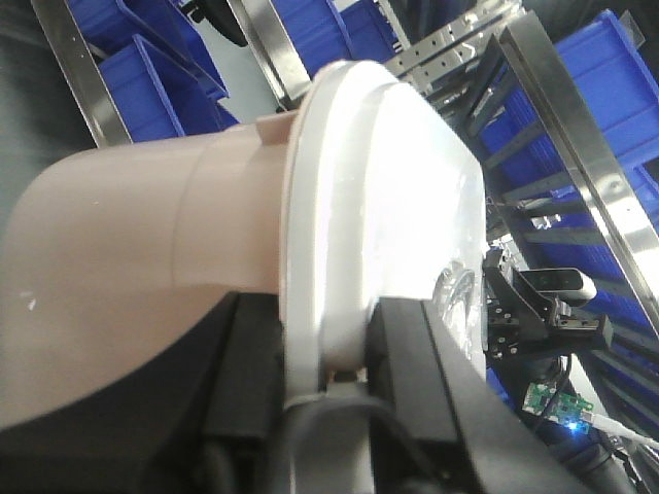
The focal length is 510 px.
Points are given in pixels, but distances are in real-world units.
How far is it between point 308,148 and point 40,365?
3.48 inches

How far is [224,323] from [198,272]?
0.023m

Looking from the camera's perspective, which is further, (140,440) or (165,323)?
(165,323)

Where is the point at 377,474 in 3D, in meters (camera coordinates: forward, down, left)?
(0.089, 0.044, -0.011)

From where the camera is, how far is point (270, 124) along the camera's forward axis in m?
0.123

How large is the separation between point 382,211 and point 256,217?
2.8 centimetres

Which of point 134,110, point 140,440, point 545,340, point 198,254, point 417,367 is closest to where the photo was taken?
point 140,440

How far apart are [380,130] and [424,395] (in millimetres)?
56

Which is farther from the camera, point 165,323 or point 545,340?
point 545,340

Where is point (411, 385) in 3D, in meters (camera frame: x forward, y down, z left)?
(0.081, 0.026, -0.015)

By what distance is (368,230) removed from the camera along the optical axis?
0.101 metres

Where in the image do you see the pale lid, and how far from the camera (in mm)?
(391, 175), 114 mm

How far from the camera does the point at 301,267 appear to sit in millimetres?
94

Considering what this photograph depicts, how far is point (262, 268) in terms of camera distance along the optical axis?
0.114m

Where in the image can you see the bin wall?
(135, 248)

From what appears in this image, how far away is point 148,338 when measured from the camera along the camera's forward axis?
11.5 cm

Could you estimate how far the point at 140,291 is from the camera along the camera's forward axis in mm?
117

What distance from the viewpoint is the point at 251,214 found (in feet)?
0.381

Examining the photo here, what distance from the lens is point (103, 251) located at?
0.122 meters
